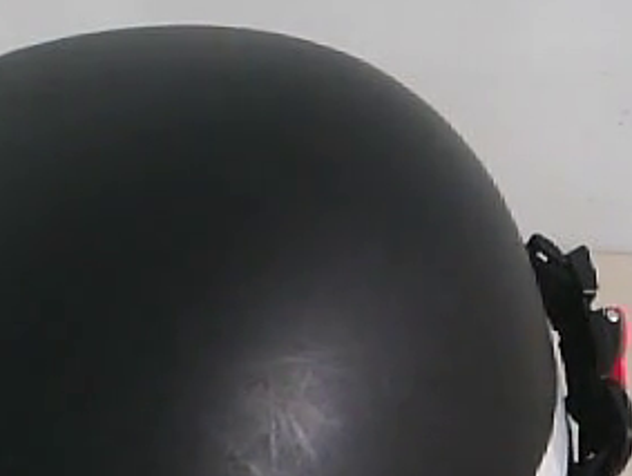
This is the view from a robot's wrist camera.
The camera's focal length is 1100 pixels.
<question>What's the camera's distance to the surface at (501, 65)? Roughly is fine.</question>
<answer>The surface at (501, 65) sits about 72 centimeters away.</answer>
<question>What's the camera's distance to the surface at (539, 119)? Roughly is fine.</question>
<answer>The surface at (539, 119) sits about 74 centimeters away.</answer>
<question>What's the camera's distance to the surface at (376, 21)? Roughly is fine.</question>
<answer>The surface at (376, 21) sits about 75 centimeters away.</answer>
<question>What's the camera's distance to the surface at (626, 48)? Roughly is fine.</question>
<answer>The surface at (626, 48) sits about 67 centimeters away.</answer>
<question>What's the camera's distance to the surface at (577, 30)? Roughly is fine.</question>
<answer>The surface at (577, 30) sits about 68 centimeters away.</answer>
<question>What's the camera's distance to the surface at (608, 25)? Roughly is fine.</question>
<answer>The surface at (608, 25) sits about 66 centimeters away.</answer>
